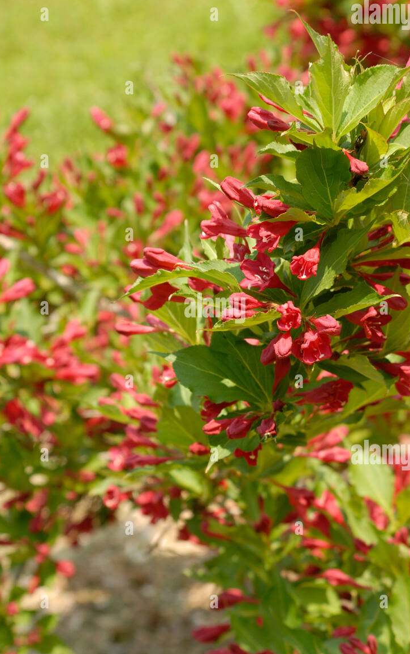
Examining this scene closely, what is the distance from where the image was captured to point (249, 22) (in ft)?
24.9

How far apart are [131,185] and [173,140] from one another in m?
0.32

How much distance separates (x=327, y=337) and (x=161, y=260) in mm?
325

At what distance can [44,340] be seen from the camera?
255 centimetres

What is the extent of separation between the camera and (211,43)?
24.2 feet

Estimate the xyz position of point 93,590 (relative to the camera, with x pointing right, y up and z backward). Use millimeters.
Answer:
(-583, -1374, -3749)

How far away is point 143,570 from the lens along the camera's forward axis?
12.5ft

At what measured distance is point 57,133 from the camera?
6652mm

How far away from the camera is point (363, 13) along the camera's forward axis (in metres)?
3.45

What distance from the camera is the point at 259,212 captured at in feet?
4.03

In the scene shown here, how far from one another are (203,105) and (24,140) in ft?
2.46

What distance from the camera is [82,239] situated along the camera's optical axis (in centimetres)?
275

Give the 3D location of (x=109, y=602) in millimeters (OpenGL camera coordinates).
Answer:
(-490, -1414, -3691)

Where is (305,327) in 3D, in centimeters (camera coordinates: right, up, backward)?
(17, 0, -120)

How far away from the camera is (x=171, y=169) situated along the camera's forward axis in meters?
2.99

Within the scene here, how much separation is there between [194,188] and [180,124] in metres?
0.43

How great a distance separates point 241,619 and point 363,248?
1.09 m

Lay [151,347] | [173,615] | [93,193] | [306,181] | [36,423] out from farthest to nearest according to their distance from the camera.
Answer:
[173,615], [93,193], [36,423], [151,347], [306,181]

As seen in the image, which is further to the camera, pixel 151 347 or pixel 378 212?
pixel 151 347

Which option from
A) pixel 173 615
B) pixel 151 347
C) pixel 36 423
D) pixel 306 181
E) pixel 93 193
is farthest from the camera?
pixel 173 615

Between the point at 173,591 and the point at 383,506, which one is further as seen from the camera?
the point at 173,591

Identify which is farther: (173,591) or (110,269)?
(173,591)

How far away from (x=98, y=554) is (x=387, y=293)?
3116 millimetres
